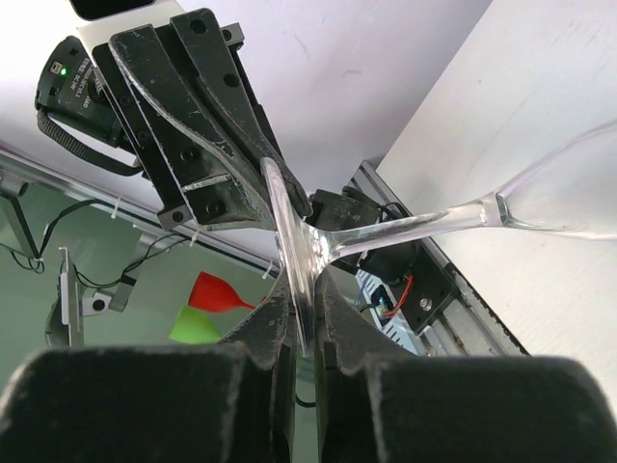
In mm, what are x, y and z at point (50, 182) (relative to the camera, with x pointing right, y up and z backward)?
(-455, 84, -649)

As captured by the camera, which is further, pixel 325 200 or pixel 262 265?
pixel 262 265

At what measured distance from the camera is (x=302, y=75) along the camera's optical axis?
66.0 centimetres

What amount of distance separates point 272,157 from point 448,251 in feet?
1.102

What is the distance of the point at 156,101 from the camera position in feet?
0.548

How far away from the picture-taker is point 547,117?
0.391m

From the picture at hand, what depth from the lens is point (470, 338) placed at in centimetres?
36.0

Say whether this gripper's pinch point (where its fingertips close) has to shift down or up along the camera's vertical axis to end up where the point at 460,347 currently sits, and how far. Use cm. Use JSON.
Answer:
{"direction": "down", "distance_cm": 9.7}

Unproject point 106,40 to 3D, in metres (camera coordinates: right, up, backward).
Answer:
(-0.100, 0.093, -0.181)

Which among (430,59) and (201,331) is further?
(201,331)

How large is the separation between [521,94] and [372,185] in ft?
0.926

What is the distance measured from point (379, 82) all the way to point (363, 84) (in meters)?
0.029

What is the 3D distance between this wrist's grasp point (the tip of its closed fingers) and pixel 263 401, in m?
0.101

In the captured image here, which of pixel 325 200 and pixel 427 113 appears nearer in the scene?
pixel 325 200

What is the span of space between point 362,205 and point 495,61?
0.297 metres

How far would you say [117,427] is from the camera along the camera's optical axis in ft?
0.100

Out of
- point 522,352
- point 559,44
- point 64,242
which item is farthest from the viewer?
point 64,242

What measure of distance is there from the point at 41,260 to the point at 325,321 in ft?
2.787

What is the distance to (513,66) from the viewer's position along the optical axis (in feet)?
1.551

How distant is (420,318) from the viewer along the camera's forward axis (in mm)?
419

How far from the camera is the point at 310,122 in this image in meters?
0.702

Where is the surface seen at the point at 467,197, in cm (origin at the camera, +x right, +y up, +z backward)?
(18.6, 4.1, -44.8)

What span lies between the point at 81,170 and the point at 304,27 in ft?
1.512

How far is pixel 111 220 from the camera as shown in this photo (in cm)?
70.9

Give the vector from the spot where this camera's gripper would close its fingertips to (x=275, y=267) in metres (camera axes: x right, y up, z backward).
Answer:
(-0.075, -0.060, -0.650)

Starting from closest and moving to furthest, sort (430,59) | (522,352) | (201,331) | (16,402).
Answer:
(16,402), (522,352), (430,59), (201,331)

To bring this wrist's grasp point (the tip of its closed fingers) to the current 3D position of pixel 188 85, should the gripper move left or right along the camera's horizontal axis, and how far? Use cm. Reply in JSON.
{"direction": "left", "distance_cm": 5.6}
